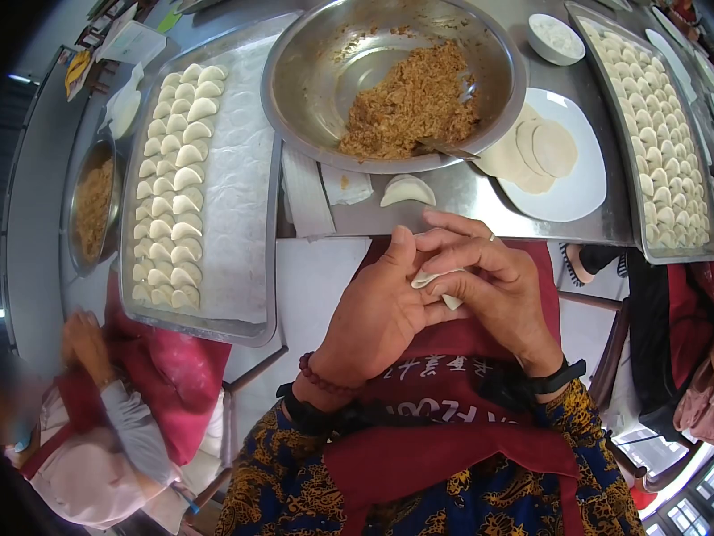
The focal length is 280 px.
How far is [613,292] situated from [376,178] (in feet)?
3.560

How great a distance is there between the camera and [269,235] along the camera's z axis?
0.943 feet

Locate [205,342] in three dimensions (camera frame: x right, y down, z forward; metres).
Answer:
(-0.323, 0.156, 0.502)

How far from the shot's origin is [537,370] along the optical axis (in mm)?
205

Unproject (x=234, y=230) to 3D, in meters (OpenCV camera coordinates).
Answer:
(-0.167, -0.050, 0.345)

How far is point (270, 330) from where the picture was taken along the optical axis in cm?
29.0

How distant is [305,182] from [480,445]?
305mm

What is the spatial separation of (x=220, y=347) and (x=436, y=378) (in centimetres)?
49.0

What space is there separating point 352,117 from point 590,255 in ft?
2.644

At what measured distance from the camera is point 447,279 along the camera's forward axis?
205mm

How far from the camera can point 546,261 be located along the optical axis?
0.371 metres

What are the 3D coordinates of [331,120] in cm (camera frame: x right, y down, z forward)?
(-3.5, -18.5, 30.9)

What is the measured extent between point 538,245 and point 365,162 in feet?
1.090

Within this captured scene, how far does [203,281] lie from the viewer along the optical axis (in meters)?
0.359

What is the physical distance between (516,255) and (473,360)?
16.5cm

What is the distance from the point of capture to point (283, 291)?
87.7 centimetres

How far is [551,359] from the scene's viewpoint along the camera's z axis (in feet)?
0.648

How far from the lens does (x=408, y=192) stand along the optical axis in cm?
28.9
